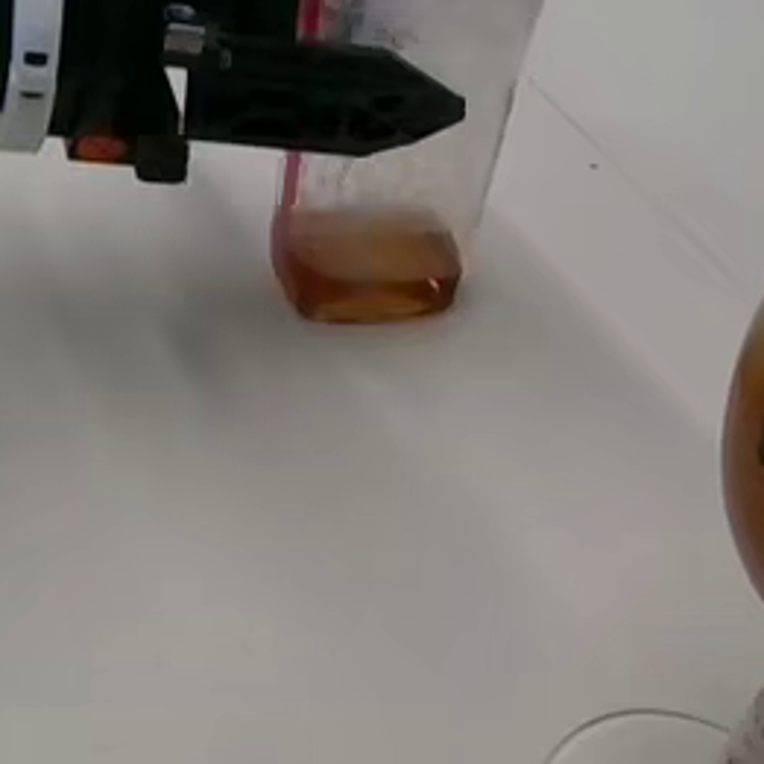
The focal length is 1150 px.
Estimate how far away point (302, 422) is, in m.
0.322
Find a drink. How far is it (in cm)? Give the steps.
Pixel: (352, 264)
Edges: (273, 264), (461, 264)
Size in the image = 461 - 273 = 188 px
Physical size ≈ 6.0 cm
Depth = focal length · physical size / size in the image = 1150 · 6.0 / 188 = 36.7 cm
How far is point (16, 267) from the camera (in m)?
0.361
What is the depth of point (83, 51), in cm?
28.9
